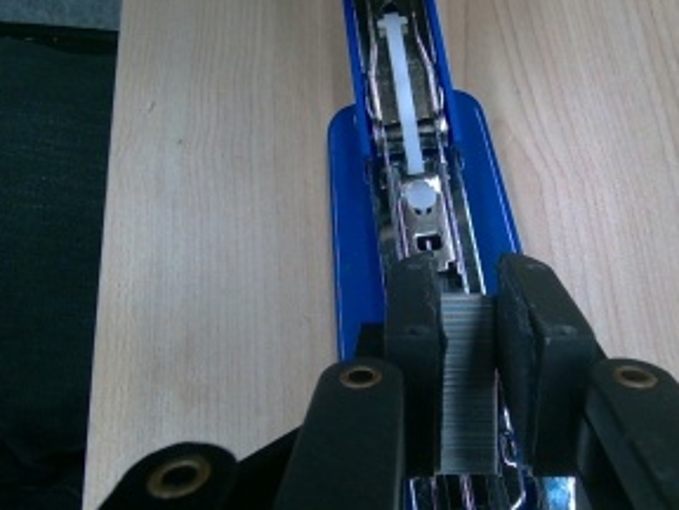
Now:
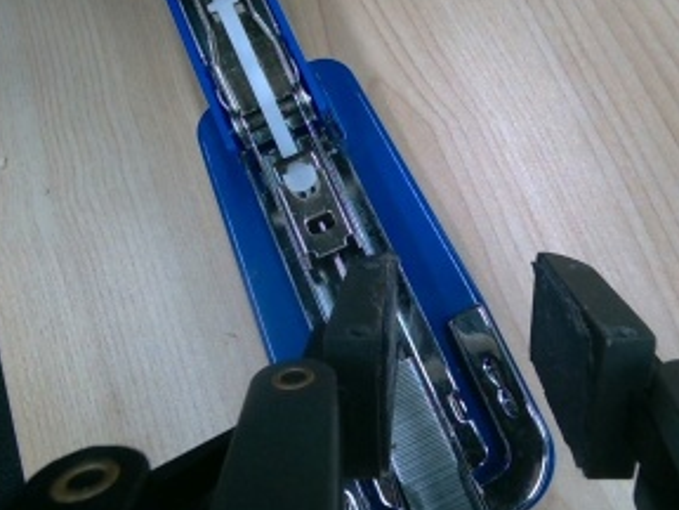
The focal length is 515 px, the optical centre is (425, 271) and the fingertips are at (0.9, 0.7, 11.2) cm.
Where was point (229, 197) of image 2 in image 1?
[342, 191]
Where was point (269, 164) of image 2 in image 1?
[394, 175]
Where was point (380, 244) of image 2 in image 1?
[474, 275]
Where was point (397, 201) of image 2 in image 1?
[494, 237]
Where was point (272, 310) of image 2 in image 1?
[353, 308]
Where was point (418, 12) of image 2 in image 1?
[554, 70]
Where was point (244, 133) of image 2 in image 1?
[380, 141]
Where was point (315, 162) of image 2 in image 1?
[437, 186]
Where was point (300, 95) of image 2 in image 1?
[440, 122]
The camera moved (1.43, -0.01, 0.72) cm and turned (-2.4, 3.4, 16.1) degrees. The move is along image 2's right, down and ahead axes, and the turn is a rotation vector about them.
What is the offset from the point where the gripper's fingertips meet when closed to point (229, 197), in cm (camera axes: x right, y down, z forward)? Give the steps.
Match in image 1: (342, 191)
Lens distortion: small
Without the rotation = (342, 191) rotated by (2.4, -3.4, -16.1) degrees = (288, 199)
Disparity in x = 288 - 229 = 59 px
Pixels from centre = 288 - 425 = -137 px
Depth = (focal length * move right - pixels from centre * move ahead) / disparity = (515 * 1.43 - (-137) * 0.72) / 59 = (736.45 - (-98.64)) / 59 = 835.09 / 59 = 14.2 cm
Right of the camera = (x - centre x) * depth / focal length = (229 - 425) * 14.2 / 515 = -5.4 cm
Down from the camera = (y - centre y) * depth / focal length = (197 - 271) * 14.2 / 515 = -2.0 cm
Offset = (right, down, depth) - fingertips = (-5.4, -2.0, 14.2) - (0.9, 0.7, 11.2) = (-6.3, -2.7, 3.0) cm
Between the fingers? no
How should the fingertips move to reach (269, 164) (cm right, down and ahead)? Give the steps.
Match in image 1: (394, 175)
Lens distortion: small
Without the rotation = (394, 175) rotated by (2.4, -3.4, -16.1) degrees = (334, 169)
Disparity in x = 334 - 269 = 65 px
Pixels from centre = 334 - 425 = -91 px
Depth = (focal length * move right - pixels from centre * move ahead) / disparity = (515 * 1.43 - (-91) * 0.72) / 65 = (736.45 - (-65.52)) / 65 = 801.97 / 65 = 12.3 cm
Right of the camera = (x - centre x) * depth / focal length = (269 - 425) * 12.3 / 515 = -3.7 cm
Down from the camera = (y - centre y) * depth / focal length = (164 - 271) * 12.3 / 515 = -2.6 cm
Offset = (right, down, depth) - fingertips = (-3.7, -2.6, 12.3) - (0.9, 0.7, 11.2) = (-4.6, -3.3, 1.1) cm
Between the fingers? no
